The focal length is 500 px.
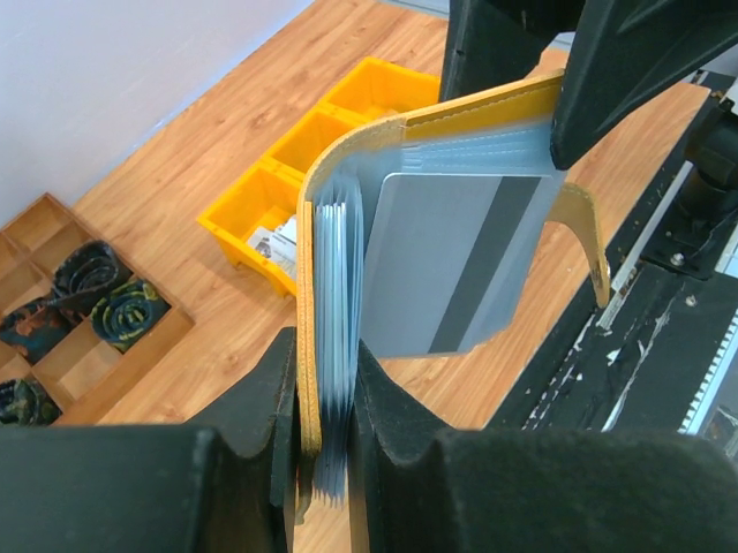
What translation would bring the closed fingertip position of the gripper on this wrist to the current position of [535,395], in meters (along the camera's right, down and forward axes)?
(0.184, 0.104, 0.379)

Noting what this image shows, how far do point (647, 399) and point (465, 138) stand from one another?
47.0cm

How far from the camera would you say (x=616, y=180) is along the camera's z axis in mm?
660

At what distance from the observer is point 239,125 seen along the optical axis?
2.683 ft

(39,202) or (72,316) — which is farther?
(39,202)

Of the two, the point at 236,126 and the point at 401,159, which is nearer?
the point at 401,159

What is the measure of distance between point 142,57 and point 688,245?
0.807 m

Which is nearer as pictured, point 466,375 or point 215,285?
point 466,375

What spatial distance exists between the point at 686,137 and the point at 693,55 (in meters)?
0.628

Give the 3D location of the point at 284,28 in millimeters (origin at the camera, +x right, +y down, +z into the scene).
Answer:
(-165, -480, 953)

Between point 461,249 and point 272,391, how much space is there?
8.6 centimetres

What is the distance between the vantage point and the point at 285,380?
10.4 centimetres

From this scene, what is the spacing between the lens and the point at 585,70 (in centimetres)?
13.5

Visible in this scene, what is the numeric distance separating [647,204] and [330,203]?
0.621m

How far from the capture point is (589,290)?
58.3 centimetres

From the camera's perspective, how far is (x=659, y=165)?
665mm

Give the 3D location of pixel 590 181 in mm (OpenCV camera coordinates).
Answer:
(285, -123, 665)

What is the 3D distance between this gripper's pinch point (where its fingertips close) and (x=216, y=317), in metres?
0.509

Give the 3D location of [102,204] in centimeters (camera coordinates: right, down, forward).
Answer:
(-42.6, -11.5, 76.1)

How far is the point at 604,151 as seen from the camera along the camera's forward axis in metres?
0.689

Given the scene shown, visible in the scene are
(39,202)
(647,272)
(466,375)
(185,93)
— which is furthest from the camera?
(185,93)

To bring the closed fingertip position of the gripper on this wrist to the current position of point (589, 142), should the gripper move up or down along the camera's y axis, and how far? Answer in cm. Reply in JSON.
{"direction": "up", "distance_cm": 5.8}

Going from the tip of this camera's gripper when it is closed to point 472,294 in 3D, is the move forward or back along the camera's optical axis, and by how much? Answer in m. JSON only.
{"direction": "forward", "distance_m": 0.032}

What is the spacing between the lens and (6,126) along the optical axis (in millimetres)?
649

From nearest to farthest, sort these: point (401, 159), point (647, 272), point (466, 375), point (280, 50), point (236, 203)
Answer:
point (401, 159)
point (466, 375)
point (647, 272)
point (236, 203)
point (280, 50)

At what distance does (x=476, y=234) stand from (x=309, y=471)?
9.1 cm

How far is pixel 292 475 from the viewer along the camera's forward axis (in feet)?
0.294
